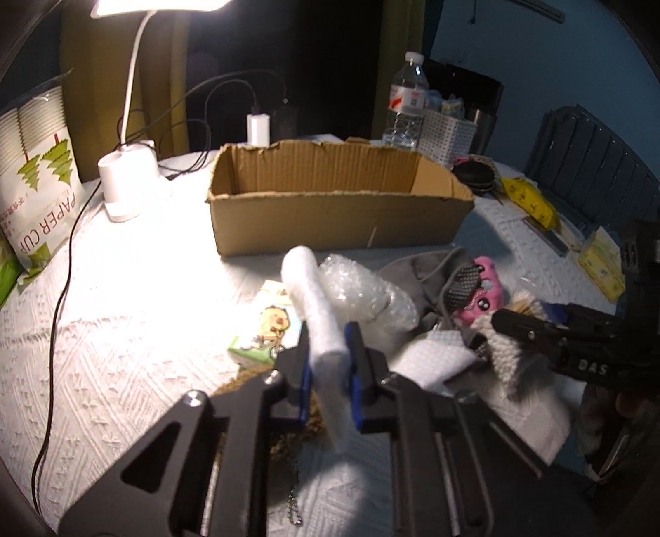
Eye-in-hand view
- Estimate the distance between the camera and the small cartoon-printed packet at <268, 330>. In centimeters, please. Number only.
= 14.9
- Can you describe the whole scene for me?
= A dark two-jawed gripper holds a long white item over a table covered in a white textured cloth, with a pile of fabric, clear plastic and a pink item nearby. Behind the pile are an open cardboard box, a lit white lamp and a water bottle, with a pack of paper cups on the left. A second dark gripper reaches in from the right, and the room beyond is dim.
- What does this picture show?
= A gripper holds a soft white item above a cluttered table with an open cardboard box, a lit lamp and assorted small objects.
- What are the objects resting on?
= A table with a white textured cloth
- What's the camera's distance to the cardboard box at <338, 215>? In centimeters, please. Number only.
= 21.0
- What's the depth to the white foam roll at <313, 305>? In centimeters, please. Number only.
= 11.5
